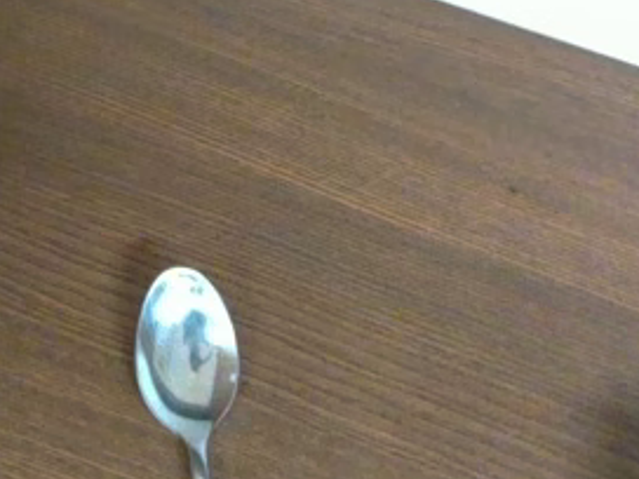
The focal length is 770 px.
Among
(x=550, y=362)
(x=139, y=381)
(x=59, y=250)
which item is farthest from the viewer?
(x=550, y=362)

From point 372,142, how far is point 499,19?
11.5cm

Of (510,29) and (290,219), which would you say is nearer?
(290,219)

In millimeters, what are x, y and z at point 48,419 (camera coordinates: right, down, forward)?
(-106, 70, 282)

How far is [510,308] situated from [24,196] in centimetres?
22.1

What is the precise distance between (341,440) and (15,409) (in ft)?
0.426

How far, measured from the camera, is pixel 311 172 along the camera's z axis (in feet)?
1.201

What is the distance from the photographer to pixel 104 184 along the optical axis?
33.9 centimetres

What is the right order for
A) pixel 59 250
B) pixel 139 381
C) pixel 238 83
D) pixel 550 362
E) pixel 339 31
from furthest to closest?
pixel 339 31, pixel 238 83, pixel 550 362, pixel 59 250, pixel 139 381

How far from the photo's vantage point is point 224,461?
291mm

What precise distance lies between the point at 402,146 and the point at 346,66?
2.12 inches

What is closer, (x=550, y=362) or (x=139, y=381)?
(x=139, y=381)

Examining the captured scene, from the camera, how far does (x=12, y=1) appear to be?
0.380 meters

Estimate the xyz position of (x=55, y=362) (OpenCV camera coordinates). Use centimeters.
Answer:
(-10.7, 5.0, 29.4)

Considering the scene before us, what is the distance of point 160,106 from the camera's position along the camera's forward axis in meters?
0.367

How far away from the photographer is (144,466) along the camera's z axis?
282mm

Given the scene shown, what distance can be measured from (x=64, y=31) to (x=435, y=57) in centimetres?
19.2

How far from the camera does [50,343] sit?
297 millimetres

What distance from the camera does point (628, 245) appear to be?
0.383 meters

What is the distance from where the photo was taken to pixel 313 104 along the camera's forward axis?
38.6 centimetres

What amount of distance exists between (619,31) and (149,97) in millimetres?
247

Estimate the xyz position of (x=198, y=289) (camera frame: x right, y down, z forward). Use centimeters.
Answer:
(-4.8, 2.0, 29.7)

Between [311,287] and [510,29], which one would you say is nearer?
[311,287]
